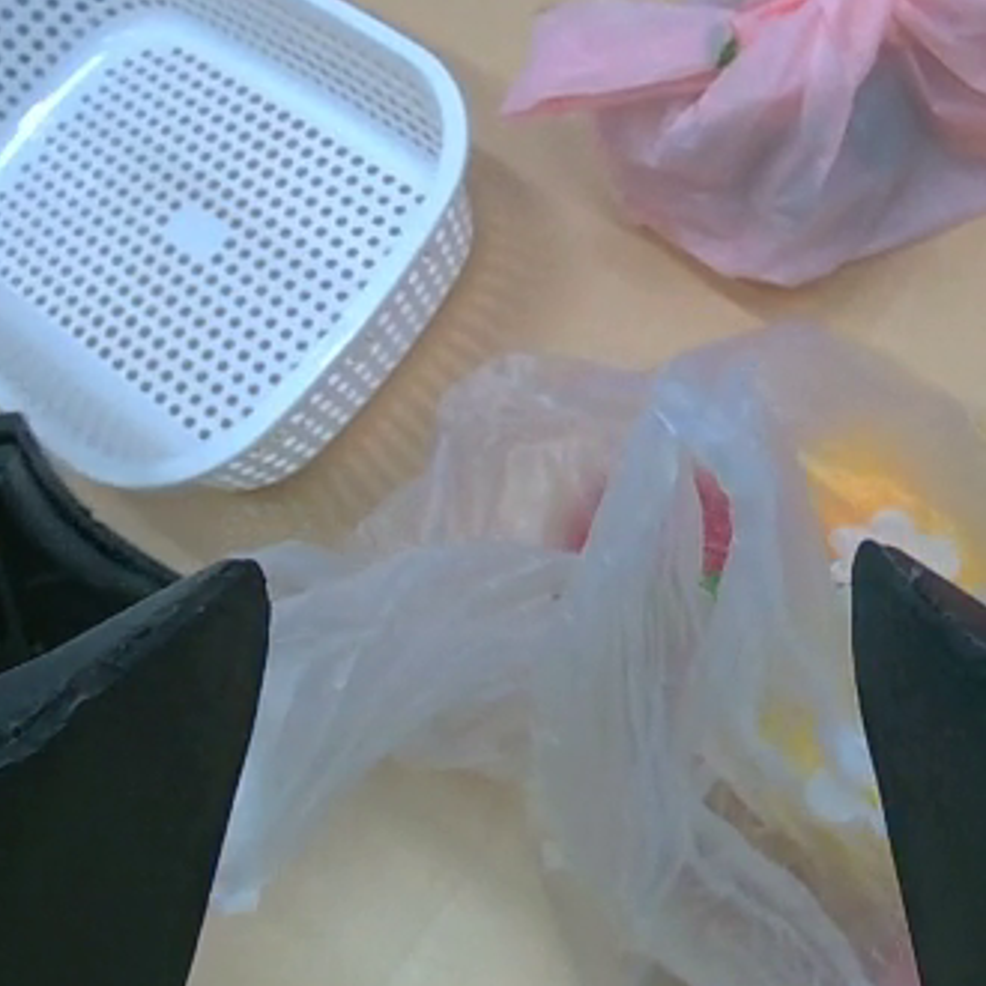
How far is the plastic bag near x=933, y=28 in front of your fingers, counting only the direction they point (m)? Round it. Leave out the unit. 0.33
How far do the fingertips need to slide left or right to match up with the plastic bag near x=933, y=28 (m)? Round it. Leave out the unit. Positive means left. -0.14
